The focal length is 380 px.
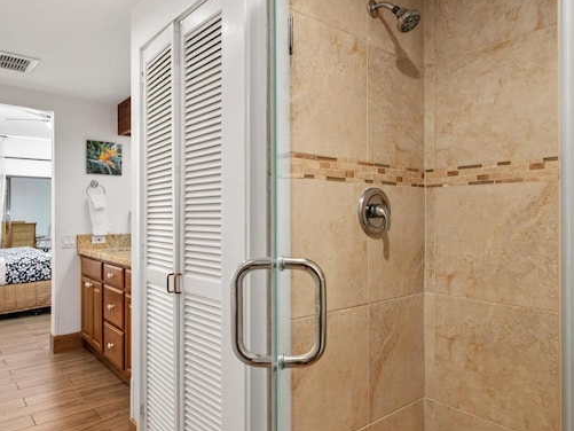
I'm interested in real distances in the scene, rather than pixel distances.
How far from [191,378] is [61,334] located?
2422 millimetres

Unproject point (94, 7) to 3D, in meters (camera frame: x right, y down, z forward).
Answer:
(-1.03, -1.11, 1.99)

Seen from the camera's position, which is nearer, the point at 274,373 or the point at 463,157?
the point at 274,373

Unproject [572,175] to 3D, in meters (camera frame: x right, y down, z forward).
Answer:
(0.31, -0.04, 0.43)

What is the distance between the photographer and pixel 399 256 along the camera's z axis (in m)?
1.24

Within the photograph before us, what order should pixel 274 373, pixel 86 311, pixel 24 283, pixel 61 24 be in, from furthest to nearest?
pixel 24 283
pixel 86 311
pixel 61 24
pixel 274 373

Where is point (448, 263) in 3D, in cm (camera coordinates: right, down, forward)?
(54, 16, 128)

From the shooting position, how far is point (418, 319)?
1.31 meters

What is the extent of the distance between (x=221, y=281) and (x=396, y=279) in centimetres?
57

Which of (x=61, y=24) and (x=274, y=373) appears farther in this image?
(x=61, y=24)

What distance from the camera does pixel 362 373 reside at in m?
1.12

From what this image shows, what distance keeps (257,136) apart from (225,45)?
34 cm

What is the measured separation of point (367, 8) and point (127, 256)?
7.27 ft

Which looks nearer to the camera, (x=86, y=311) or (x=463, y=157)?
(x=463, y=157)

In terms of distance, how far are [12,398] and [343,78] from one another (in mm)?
2854

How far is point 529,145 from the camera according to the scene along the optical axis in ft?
3.57

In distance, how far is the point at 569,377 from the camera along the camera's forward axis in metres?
0.43

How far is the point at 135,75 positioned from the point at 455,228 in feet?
5.59

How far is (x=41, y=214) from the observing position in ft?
21.5

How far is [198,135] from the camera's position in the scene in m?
1.49

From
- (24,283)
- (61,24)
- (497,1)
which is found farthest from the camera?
(24,283)

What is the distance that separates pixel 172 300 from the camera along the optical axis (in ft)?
5.33

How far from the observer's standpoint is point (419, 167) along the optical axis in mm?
1315
